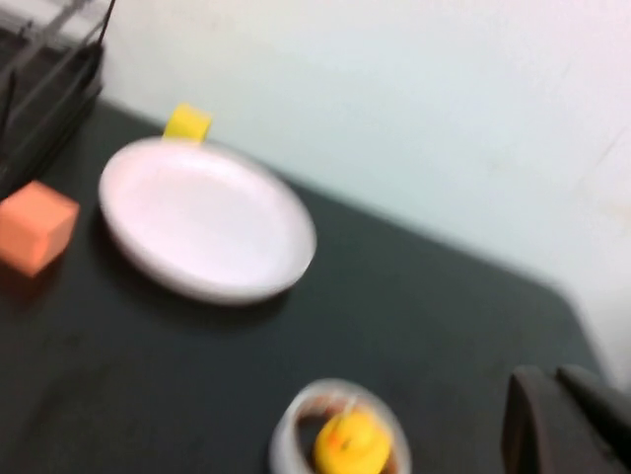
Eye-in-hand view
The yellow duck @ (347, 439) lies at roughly 40.3 centimetres from the camera.
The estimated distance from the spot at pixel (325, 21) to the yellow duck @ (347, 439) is 40.4 centimetres.
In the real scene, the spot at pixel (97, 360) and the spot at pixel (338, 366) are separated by 19.5 centimetres, point to point.
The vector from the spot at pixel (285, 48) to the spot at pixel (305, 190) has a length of 15.5 centimetres.
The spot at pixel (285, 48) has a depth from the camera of 61.1 centimetres.
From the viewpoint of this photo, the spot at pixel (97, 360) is 39.3 centimetres away.
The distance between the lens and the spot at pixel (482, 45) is 62.0 centimetres.
